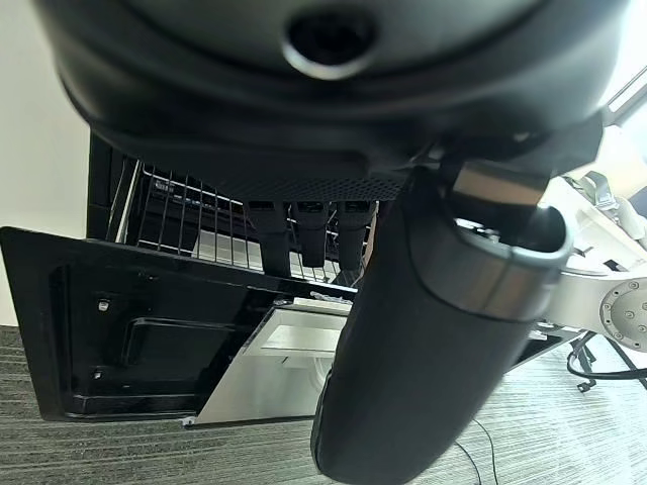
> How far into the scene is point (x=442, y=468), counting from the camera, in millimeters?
886
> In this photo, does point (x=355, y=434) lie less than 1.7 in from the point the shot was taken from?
No.
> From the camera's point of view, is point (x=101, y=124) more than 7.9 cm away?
No.
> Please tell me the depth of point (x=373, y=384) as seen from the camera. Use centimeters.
6.7
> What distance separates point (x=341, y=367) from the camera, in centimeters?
7.5
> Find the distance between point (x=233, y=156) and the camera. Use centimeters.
5.7
